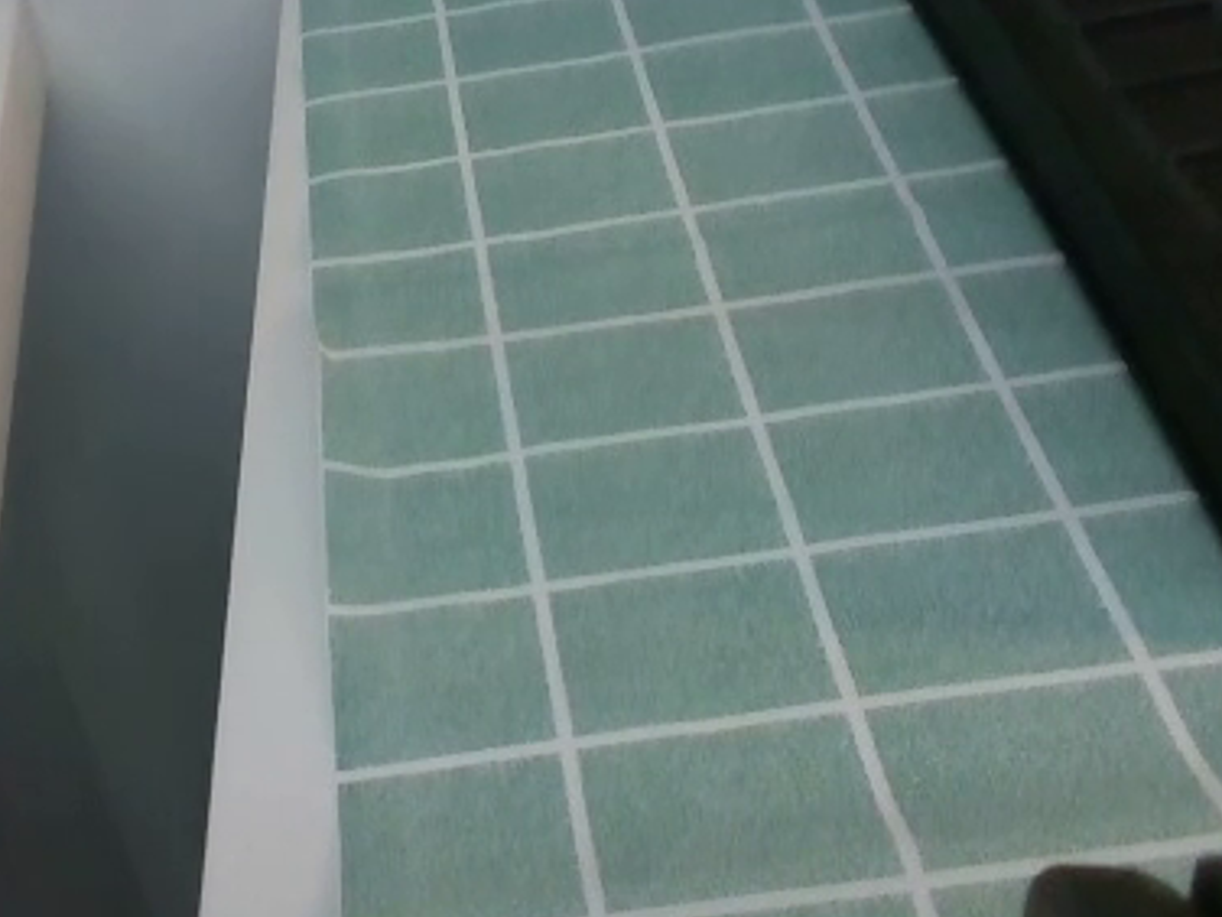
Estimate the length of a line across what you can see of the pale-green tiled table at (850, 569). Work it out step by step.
Actual size: about 17.3 cm
Opposite edges: (330, 595), (1220, 552)
Size in pixels = sqrt((1220 - 330)^2 + (595 - 552)^2) = 891 px
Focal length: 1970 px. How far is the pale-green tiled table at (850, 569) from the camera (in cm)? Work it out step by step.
Depth = focal length * actual size / size in pixels = 1970 * 17.3 / 891 = 38.3 cm
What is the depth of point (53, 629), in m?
0.832
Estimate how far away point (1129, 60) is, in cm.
48.3
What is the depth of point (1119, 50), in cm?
48.6
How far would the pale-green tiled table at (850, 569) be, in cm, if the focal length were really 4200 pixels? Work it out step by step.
Depth = focal length * actual size / size in pixels = 4200 * 17.3 / 891 = 81.5 cm
